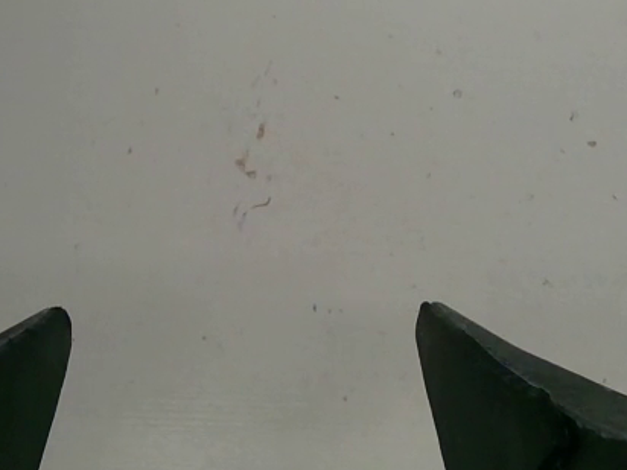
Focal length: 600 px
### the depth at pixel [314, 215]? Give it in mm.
441 millimeters

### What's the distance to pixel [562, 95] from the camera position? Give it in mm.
482 millimeters

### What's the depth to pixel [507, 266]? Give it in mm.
419 millimeters

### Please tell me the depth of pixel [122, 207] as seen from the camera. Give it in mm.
448 millimeters

